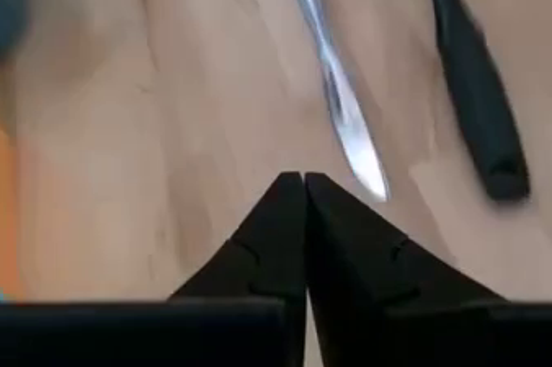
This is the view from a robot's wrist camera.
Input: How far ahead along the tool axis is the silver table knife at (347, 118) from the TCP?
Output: 218 millimetres
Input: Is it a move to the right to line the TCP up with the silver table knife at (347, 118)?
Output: yes
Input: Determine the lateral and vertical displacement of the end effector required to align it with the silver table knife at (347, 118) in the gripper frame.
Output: right 47 millimetres / down 65 millimetres
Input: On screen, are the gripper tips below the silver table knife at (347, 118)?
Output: yes
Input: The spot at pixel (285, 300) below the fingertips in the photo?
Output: yes
